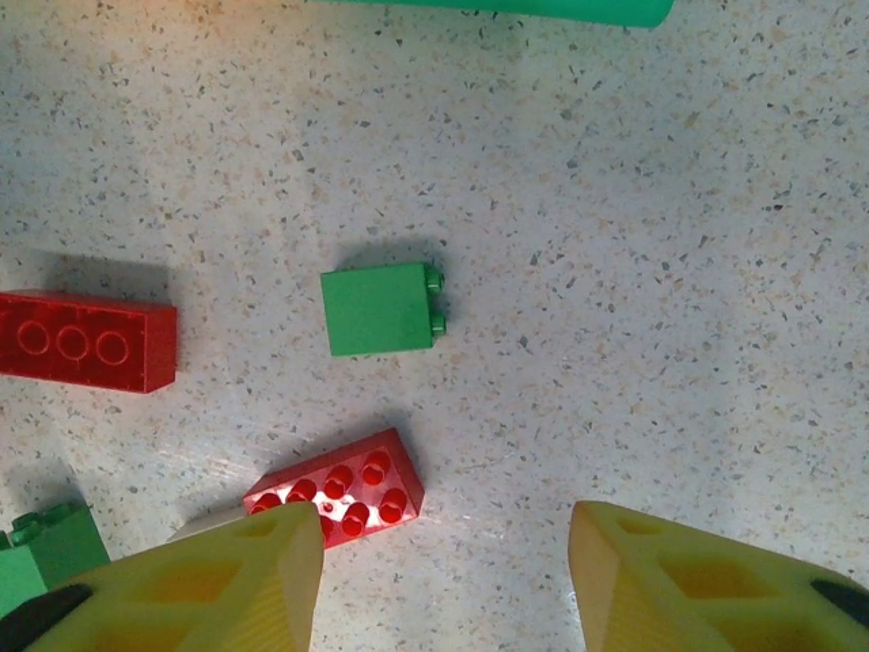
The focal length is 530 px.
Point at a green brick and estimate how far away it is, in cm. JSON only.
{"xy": [382, 307], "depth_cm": 19.3}
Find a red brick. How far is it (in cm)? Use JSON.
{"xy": [336, 491], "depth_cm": 20.0}
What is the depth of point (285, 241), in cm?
20.8
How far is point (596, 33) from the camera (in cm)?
18.5
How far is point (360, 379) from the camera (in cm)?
21.4
